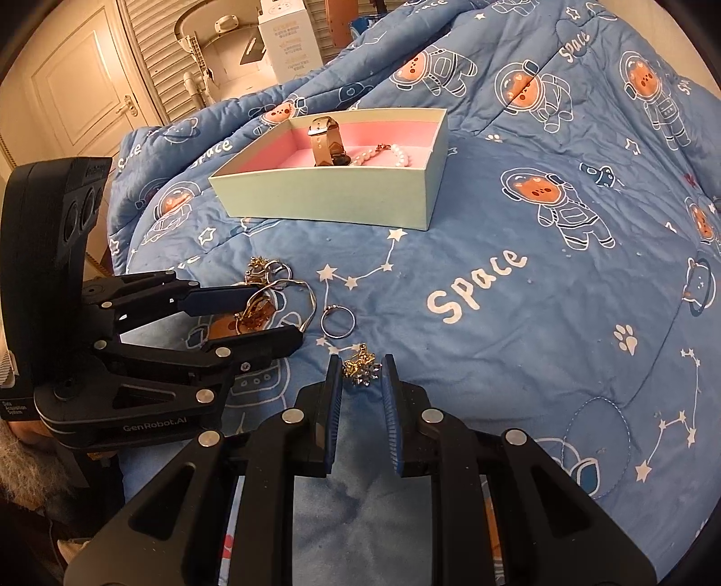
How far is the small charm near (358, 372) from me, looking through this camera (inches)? 4.9
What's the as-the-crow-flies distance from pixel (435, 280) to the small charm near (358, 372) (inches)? 2.9
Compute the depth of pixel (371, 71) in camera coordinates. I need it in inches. 12.0
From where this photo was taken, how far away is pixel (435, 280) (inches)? 6.4
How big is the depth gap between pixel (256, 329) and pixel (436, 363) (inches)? 1.3
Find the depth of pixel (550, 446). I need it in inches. 3.6
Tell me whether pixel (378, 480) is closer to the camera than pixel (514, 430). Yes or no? No.
